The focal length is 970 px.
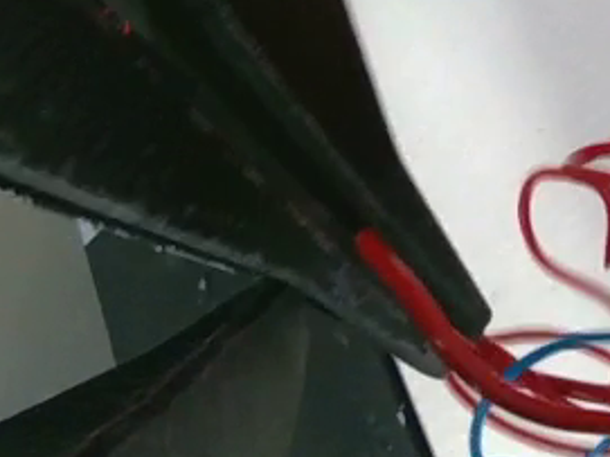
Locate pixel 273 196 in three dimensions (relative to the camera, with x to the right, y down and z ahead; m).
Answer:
(-0.003, -0.004, 0.116)

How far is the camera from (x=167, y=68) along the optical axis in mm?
103

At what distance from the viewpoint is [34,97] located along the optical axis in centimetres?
9.4

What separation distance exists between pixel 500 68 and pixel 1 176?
21.4 centimetres

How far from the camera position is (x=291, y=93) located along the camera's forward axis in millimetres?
111

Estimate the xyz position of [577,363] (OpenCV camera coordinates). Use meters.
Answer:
(0.076, 0.038, 0.266)

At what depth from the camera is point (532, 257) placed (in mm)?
279

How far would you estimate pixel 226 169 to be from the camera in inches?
4.39

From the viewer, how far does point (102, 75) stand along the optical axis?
0.318 feet

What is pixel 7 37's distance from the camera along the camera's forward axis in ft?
0.289

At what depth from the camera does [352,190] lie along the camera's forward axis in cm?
12.3

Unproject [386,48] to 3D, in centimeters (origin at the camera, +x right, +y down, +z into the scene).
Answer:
(2.8, -6.0, 32.6)

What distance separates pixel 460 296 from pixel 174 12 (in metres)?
0.062

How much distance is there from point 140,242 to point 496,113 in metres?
0.180

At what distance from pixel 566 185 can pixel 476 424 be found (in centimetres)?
7.7

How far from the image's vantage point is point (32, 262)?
0.477m

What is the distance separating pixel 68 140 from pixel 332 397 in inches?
9.88
